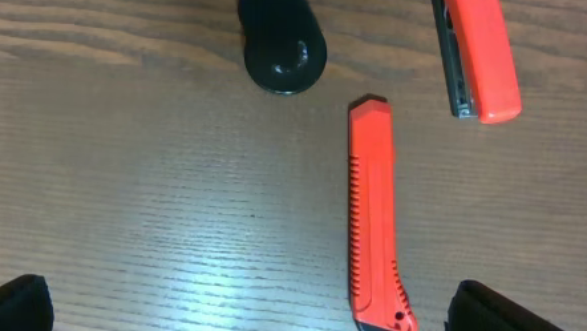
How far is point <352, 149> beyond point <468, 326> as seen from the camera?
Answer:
16.7cm
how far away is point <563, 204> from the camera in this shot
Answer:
28.2cm
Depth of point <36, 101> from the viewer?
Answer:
24.8cm
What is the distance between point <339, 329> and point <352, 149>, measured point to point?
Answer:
11.4cm
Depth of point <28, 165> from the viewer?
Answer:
25.2cm
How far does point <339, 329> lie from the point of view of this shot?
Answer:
27.9cm
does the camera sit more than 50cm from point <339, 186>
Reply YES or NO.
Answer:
NO
